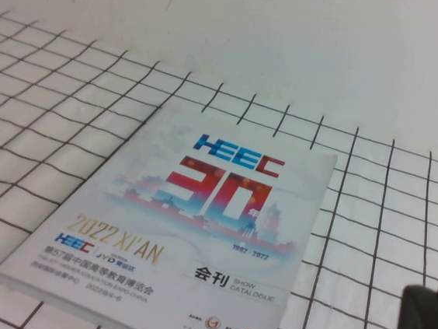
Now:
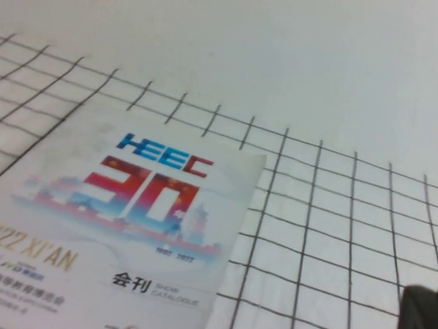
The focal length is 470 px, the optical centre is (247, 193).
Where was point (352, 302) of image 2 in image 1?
hidden
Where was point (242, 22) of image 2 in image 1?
[315, 23]
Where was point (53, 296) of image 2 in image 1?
[143, 286]
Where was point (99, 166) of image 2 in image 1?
[179, 166]
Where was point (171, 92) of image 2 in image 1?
[241, 94]
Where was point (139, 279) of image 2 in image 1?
[218, 274]
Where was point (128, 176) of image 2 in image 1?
[205, 175]
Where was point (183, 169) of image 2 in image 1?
[256, 169]
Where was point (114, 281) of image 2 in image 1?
[196, 275]
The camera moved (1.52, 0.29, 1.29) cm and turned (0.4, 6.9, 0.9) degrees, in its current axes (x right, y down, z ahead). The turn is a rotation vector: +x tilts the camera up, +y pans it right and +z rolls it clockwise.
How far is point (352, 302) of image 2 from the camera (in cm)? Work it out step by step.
Same point in image 1: hidden, so can't triangulate
Depth ≈ 42.7 cm
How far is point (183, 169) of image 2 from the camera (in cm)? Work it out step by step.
Same point in image 1: (256, 169)
Lens distortion: small
Corrected for the turn = (256, 169) rotated by (-0.4, -6.9, -0.9) degrees = (199, 172)
Parallax in x = 199 - 183 = 16 px
Pixels from centre = 199 - 247 = -48 px
Depth = (focal length * move right - pixels from centre * move ahead) / parallax = (470 * 1.52 - (-48) * 1.29) / 16 = (714.4 - (-61.92)) / 16 = 776.32 / 16 = 48.5 cm
